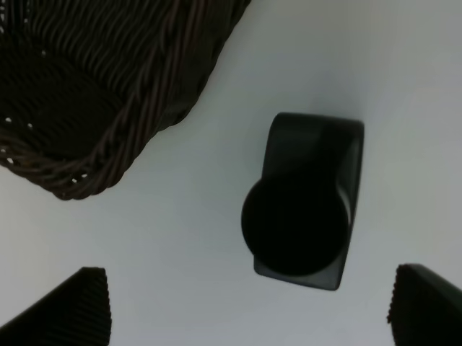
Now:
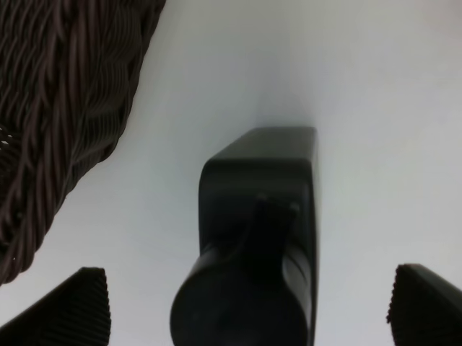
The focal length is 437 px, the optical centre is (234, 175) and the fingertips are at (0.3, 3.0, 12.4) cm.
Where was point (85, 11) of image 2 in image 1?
out of view
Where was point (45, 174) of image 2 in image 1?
[148, 106]
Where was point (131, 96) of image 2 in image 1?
[208, 74]
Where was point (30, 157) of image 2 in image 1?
[140, 91]
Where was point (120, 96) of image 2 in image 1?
[202, 70]
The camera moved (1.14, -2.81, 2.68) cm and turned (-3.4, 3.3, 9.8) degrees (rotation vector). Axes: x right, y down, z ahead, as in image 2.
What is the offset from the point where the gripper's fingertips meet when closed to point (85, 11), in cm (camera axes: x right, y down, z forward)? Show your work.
Match in image 1: out of view, so can't triangulate
Estimated depth ≈ 12.0 cm
Right of the camera = (x - centre x) × depth / focal length = (85 - 234) × 12.0 / 437 = -4.1 cm
Down from the camera = (y - centre y) × depth / focal length = (11 - 175) × 12.0 / 437 = -4.5 cm
Offset = (right, down, depth) - fingertips = (-4.1, -4.5, 12.0) - (0.3, 3.0, 12.4) = (-4.4, -7.5, -0.4) cm
Between the fingers? no
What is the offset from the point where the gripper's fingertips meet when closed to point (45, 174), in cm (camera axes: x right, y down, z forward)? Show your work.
Match in image 1: (148, 106)
Lens distortion: small
With the camera's turn undone = (148, 106) rotated by (3.4, -3.3, -9.8) degrees = (108, 96)
Shift in y = 96 - 174 = -78 px
Pixels from centre = 96 - 175 = -79 px
Depth = (focal length × move down - pixels from centre × move ahead) / shift = (437 × (-2.81) - (-79) × 2.68) / (-78) = (-1227.97 - (-211.72)) / (-78) = -1016.25 / (-78) = 13.0 cm
Right of the camera = (x - centre x) × depth / focal length = (45 - 234) × 13.0 / 437 = -5.6 cm
Down from the camera = (y - centre y) × depth / focal length = (174 - 175) × 13.0 / 437 = 0.0 cm
Offset = (right, down, depth) - fingertips = (-5.6, 0.0, 13.0) - (0.3, 3.0, 12.4) = (-5.9, -3.0, 0.6) cm
Between the fingers? no
